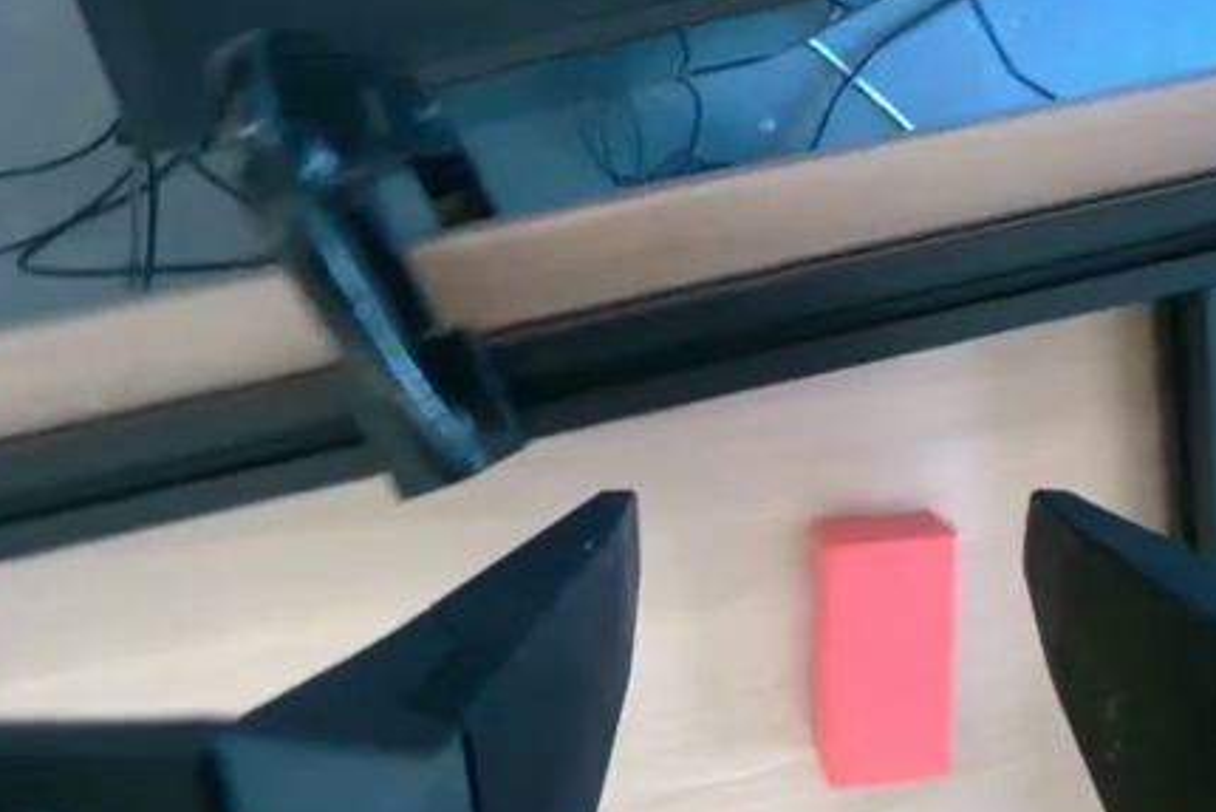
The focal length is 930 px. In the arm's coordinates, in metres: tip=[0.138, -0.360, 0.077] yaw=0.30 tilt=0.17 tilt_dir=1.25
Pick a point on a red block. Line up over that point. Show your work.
Red block: pixel (878, 646)
Where the gripper would land: (739, 403)
Gap right in the image ≈ 0.028 m
Gap up in the image ≈ -0.051 m
Image right, in the arm's axes = (cos(yaw), sin(yaw)) = (cos(0.30), sin(0.30)) = (0.955, 0.296)
Image up, in the arm's axes = (-sin(yaw), cos(yaw)) = (-0.296, 0.955)
Move = gap right * image right + gap up * image up = 0.028 * (0.955, 0.296) + (-0.051) * (-0.296, 0.955) = (0.042, -0.040) m
Target = tip + move = (0.138, -0.360) + (0.042, -0.040) = (0.180, -0.400) m
Length of the move = sqrt(0.042^2 + (-0.040)^2) = 0.058 m
Lined up before moving (within 0.02 m)? 0.058 >= 0.02, so no
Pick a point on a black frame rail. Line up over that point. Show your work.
Black frame rail: pixel (764, 318)
Where the gripper would land: (739, 403)
Gap right in the image ≈ 0.003 m
Gap up in the image ≈ 0.019 m
Image right, in the arm's axes = (cos(yaw), sin(yaw)) = (cos(0.30), sin(0.30)) = (0.955, 0.296)
Image up, in the arm's axes = (-sin(yaw), cos(yaw)) = (-0.296, 0.955)
Move = gap right * image right + gap up * image up = 0.003 * (0.955, 0.296) + 0.019 * (-0.296, 0.955) = (-0.003, 0.019) m
Target = tip + move = (0.138, -0.360) + (-0.003, 0.019) = (0.135, -0.341) m
Length of the move = sqrt((-0.003)^2 + 0.019^2) = 0.019 m
Lined up before moving (within 0.02 m)? 0.019 < 0.02, so yes
